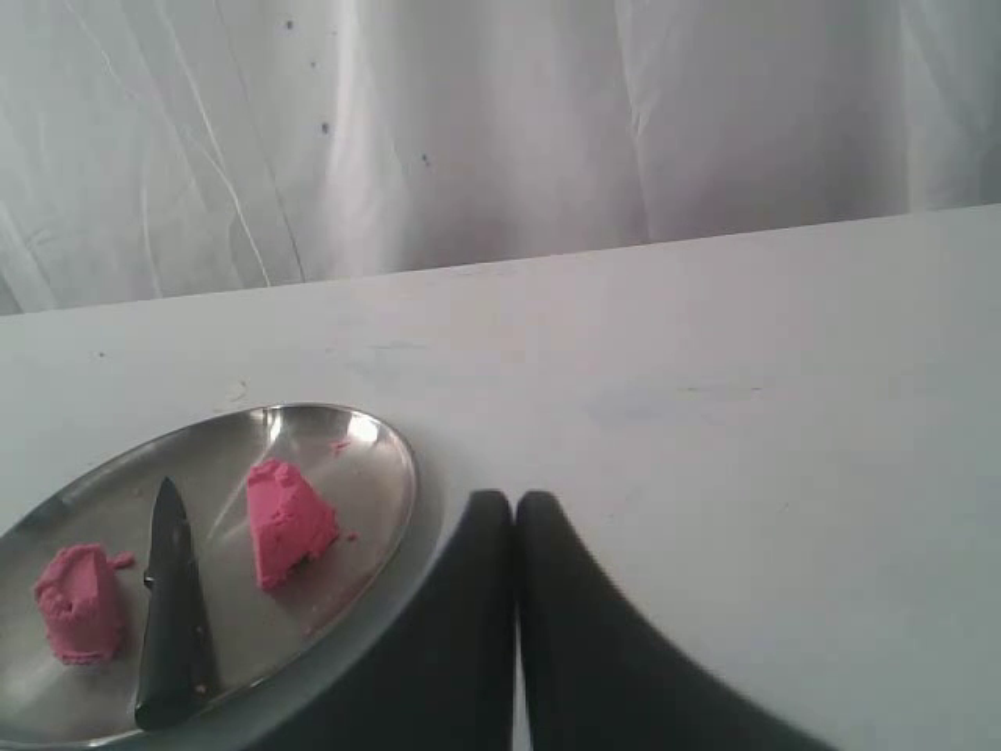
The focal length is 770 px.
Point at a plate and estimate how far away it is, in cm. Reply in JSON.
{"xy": [352, 457], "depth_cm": 47.2}
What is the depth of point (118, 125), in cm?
81.2
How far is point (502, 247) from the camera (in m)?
0.795
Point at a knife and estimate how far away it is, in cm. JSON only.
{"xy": [179, 657], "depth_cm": 32.4}
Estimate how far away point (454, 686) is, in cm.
6.3
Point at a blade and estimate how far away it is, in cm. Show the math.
Position in the image: (172, 554)
Edges: (152, 530), (189, 534)
Size in the image = √((189 - 152)² + (534 - 530)²) = 37 px
Real size ≈ 2.0 cm
Distance = focal length · real size / size in the image = 770 · 2.0 / 37 = 41.6 cm
